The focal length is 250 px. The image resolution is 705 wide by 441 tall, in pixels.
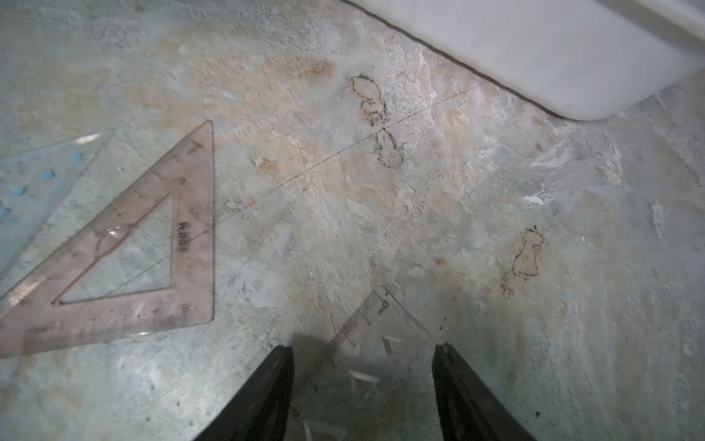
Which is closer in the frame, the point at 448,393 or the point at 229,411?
the point at 229,411

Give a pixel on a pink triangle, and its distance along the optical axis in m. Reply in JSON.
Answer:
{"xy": [152, 243], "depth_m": 0.100}

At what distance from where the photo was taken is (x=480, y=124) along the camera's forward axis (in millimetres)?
147

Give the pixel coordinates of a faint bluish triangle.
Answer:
(38, 182)

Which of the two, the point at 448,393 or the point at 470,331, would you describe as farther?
the point at 470,331

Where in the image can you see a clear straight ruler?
(366, 333)

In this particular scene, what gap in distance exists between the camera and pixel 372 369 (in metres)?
0.102

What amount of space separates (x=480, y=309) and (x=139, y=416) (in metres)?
0.140

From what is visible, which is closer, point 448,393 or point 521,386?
point 448,393

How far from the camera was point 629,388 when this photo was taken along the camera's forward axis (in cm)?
12.0

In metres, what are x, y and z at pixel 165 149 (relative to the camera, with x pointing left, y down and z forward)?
(0.087, -0.028, 0.110)

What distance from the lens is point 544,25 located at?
0.373ft

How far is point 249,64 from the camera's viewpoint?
12.9cm

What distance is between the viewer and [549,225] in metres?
0.137

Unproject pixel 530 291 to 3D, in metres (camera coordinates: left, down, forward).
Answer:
(-0.087, 0.035, 0.124)

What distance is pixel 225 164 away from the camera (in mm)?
113

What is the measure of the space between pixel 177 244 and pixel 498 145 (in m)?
0.169

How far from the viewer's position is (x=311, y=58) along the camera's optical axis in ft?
0.450

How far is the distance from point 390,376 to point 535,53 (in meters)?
0.161

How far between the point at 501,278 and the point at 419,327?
0.049 metres
